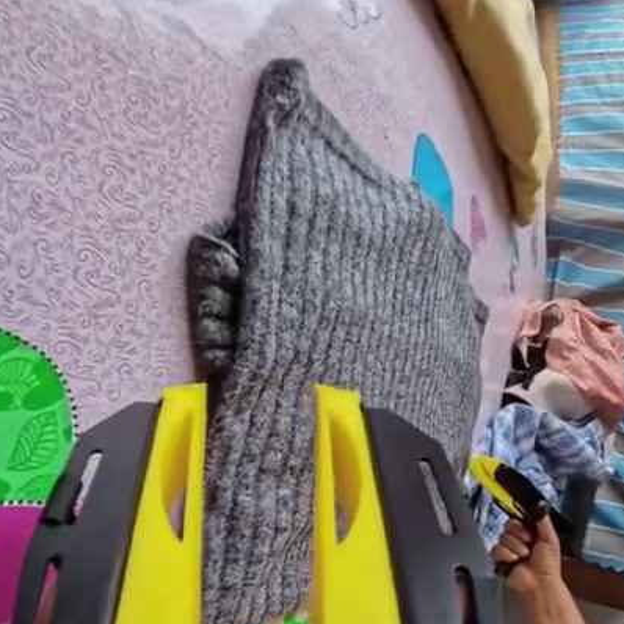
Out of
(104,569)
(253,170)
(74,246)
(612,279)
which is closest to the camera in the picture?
(104,569)

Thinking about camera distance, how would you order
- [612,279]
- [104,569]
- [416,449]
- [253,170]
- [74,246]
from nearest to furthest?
[104,569]
[416,449]
[74,246]
[253,170]
[612,279]

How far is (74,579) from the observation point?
0.190 feet

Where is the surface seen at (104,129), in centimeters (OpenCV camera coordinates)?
(-7.5, -7.2, 15.0)

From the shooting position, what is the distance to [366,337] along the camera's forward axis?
27.1 cm

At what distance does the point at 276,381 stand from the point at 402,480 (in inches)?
4.54

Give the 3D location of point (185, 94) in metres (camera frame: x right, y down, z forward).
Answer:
(-0.051, -0.097, 0.180)

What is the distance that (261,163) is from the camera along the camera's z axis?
204mm

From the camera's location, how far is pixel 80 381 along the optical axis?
5.61 inches

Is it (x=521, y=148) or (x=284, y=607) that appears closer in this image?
(x=284, y=607)

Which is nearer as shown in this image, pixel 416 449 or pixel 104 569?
pixel 104 569

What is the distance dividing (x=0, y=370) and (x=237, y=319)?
100 mm

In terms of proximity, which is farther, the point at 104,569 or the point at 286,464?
the point at 286,464

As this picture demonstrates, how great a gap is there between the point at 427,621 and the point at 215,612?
0.523 feet

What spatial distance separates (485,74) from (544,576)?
2.175 ft

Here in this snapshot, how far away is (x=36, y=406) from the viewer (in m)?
0.128

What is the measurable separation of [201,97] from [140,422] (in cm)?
15.4

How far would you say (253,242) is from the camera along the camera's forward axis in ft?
0.627

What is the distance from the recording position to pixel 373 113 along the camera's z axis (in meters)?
0.322

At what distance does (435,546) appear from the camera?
75mm

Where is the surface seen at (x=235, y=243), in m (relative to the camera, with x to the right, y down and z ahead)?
(-0.033, -0.031, 0.197)

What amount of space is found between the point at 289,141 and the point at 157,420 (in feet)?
0.580

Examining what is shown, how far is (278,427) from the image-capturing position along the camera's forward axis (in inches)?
8.06
